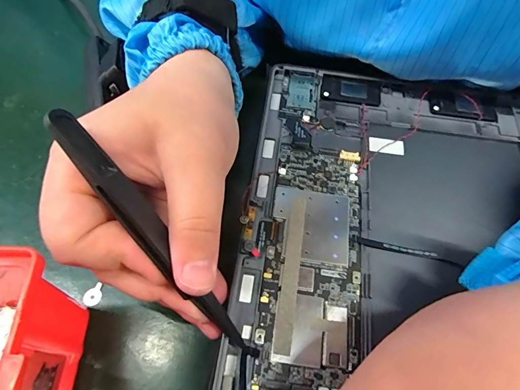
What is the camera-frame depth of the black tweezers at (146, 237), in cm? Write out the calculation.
Opposite edges: (50, 110), (250, 352)
Real size parallel to the image plane ≈ 11.4 cm
Size in the image = √((250 − 50)² + (352 − 110)²) = 314 px
Focal length ≈ 350 px
Depth = focal length × real size ÷ size in the image = 350 × 11.4 ÷ 314 = 12.7 cm
